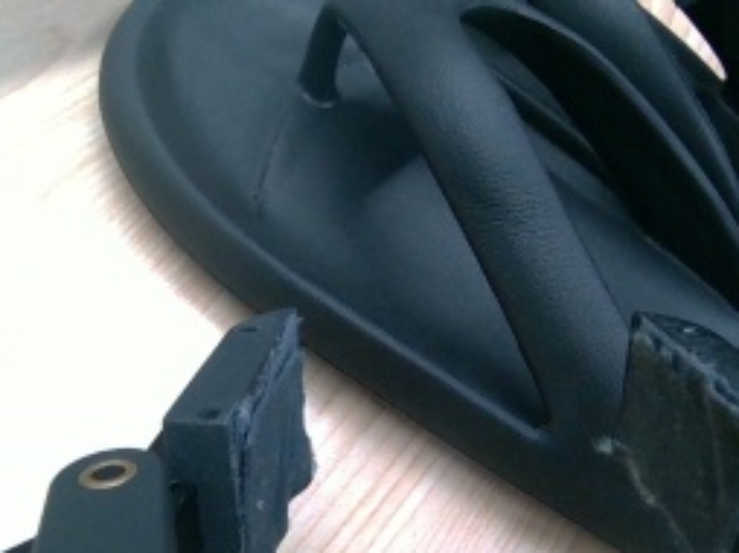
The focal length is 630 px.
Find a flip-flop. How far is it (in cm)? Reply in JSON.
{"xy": [353, 181], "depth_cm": 18.1}
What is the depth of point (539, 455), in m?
0.163
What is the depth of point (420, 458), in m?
0.172
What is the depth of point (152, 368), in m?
0.157
